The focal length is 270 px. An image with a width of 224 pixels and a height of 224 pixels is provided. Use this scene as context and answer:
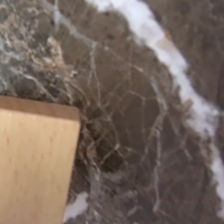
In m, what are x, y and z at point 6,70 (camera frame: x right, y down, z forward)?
(-0.037, -0.013, 0.088)

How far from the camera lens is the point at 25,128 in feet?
0.26

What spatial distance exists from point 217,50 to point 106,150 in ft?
0.16

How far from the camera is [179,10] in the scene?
0.09 metres

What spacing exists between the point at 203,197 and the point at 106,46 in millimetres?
67

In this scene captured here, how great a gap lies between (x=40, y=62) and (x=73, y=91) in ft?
0.05

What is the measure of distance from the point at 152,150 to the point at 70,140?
36mm

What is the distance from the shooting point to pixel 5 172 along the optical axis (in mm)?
83

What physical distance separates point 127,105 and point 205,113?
0.088 ft

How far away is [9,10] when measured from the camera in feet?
0.27

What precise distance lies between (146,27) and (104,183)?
55 millimetres

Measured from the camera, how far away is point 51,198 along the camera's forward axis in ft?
0.29

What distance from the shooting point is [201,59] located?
3.93 inches

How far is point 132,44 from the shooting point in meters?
0.09

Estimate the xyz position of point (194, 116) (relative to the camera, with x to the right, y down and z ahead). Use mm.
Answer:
(27, 1, 106)

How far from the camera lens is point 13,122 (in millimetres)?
79

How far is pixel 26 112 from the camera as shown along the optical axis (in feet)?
0.26

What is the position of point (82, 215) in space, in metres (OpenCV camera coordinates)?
(-0.013, 0.039, 0.111)
